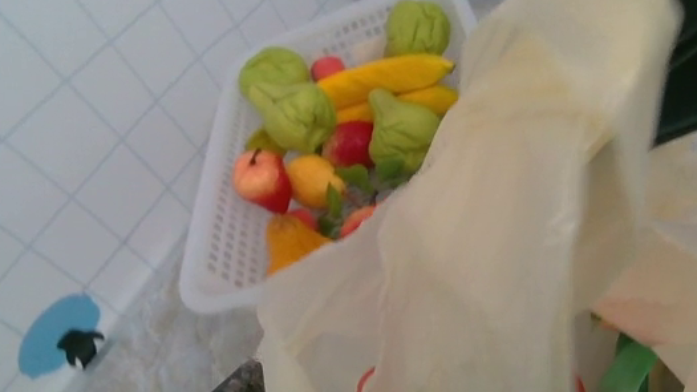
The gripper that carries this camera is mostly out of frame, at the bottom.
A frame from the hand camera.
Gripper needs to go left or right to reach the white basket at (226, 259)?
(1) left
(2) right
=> 1
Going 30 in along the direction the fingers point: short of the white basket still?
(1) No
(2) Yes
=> 1
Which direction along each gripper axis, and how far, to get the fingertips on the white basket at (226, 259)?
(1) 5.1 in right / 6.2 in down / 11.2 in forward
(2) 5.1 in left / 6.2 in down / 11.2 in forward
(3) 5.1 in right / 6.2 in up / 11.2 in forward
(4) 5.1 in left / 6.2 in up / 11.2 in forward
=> 2
